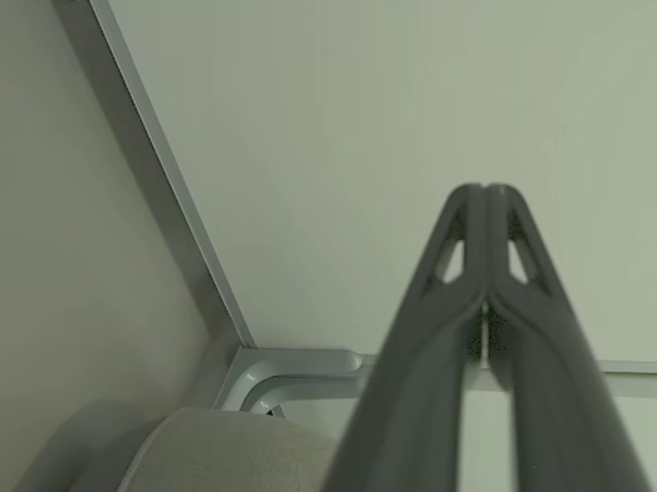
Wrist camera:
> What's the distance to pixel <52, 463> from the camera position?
About 0.737 meters from the camera.
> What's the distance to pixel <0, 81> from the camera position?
About 0.643 meters from the camera.
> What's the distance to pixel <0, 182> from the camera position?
About 0.656 meters from the camera.
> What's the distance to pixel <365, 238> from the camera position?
About 0.777 meters from the camera.
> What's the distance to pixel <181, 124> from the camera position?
About 0.735 meters from the camera.
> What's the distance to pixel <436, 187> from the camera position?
About 0.695 meters from the camera.
